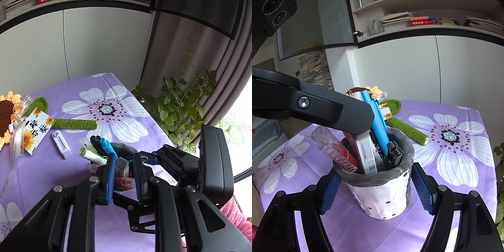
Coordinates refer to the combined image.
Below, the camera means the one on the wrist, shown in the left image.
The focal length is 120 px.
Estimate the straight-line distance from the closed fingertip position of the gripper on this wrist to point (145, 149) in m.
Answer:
0.161

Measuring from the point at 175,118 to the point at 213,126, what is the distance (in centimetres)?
50.3

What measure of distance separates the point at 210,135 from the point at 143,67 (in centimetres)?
92.2

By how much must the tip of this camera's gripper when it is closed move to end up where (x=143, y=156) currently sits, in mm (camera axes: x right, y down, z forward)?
(29, 14, 55)

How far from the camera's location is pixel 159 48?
2.210ft

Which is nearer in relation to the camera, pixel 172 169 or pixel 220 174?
pixel 220 174

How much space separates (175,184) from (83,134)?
0.252 meters

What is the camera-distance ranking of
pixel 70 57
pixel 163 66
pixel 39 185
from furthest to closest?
pixel 163 66, pixel 70 57, pixel 39 185

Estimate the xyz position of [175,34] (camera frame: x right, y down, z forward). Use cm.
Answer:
(29.8, -55.8, 51.6)

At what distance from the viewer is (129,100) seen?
378 mm

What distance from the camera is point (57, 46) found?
1.361ft

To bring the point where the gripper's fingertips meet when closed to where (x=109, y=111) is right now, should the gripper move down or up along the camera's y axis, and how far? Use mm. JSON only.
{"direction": "up", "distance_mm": 79}

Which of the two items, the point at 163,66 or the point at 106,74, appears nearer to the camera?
the point at 106,74

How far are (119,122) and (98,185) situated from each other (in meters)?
0.252

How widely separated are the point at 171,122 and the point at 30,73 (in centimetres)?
74.3

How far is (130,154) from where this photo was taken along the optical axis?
0.552ft

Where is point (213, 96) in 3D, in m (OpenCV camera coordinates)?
(0.477, -0.162, 0.507)

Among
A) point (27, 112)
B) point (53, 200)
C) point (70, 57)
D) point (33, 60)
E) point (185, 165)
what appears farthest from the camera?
point (70, 57)

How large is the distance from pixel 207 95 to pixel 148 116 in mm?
429

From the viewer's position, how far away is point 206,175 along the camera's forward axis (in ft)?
0.213

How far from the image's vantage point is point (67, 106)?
0.333 meters

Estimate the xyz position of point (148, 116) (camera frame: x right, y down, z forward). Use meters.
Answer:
(0.067, -0.030, 0.350)

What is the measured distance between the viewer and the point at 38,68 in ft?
1.424

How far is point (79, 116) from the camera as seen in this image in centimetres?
31.5

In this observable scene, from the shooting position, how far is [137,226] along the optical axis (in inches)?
3.90

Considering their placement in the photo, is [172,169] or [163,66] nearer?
[172,169]

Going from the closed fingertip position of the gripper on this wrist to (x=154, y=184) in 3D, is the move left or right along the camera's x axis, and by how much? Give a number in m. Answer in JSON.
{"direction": "right", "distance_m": 0.020}
